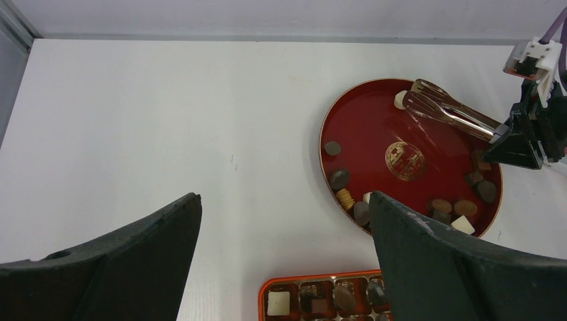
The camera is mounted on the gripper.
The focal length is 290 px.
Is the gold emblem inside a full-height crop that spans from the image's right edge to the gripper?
Yes

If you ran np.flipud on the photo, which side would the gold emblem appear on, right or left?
Right

